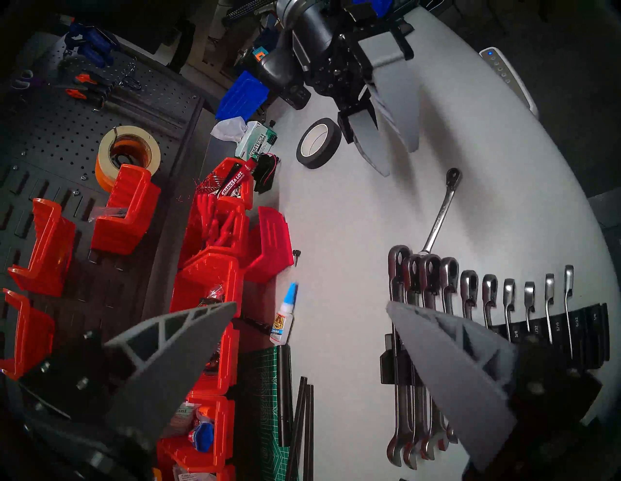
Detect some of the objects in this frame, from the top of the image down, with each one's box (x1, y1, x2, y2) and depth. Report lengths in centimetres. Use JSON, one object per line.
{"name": "black tape roll", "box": [296, 118, 342, 169], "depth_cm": 47.5}
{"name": "beige masking tape roll", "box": [97, 125, 161, 184], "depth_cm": 42.8}
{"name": "red plastic bin", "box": [213, 157, 254, 210], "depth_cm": 48.7}
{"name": "red plastic bin", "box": [91, 164, 161, 255], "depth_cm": 37.1}
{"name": "red plastic bin", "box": [178, 195, 249, 269], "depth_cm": 48.5}
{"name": "red plastic bin", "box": [243, 207, 294, 284], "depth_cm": 42.4}
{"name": "metal ratcheting wrench", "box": [387, 245, 412, 467], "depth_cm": 27.8}
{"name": "red plastic bin", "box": [169, 253, 244, 317], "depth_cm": 45.2}
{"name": "metal ratcheting wrench", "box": [418, 254, 448, 460], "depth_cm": 25.2}
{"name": "metal ratcheting wrench", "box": [460, 270, 478, 320], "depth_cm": 21.9}
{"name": "metal ratcheting wrench", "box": [482, 274, 498, 329], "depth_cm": 20.7}
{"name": "metal ratcheting wrench", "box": [503, 278, 515, 343], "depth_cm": 19.4}
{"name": "metal ratcheting wrench", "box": [524, 281, 535, 333], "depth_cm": 18.3}
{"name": "glue bottle", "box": [270, 282, 298, 345], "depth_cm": 39.4}
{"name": "red plastic bin", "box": [188, 323, 240, 400], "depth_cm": 30.9}
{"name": "red plastic bin", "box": [158, 396, 235, 473], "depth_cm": 27.8}

